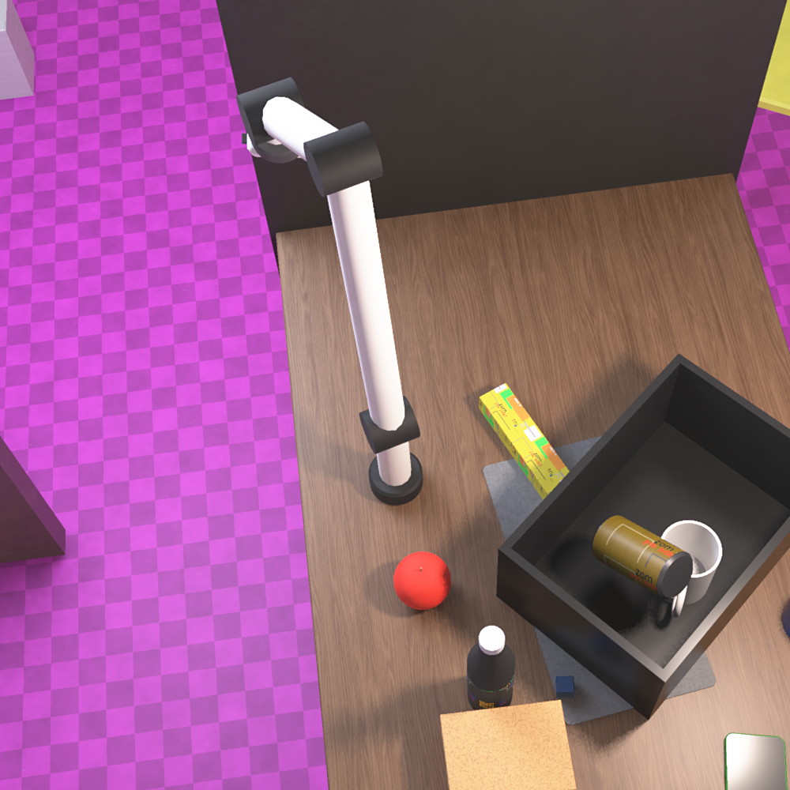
- the can longest visible dimension: 0.13 m
- the can grasp width: 0.06 m
- depth of the box near (523, 439): 1.86 m
- depth at the can: 1.63 m
- the block near (565, 686) depth: 1.69 m
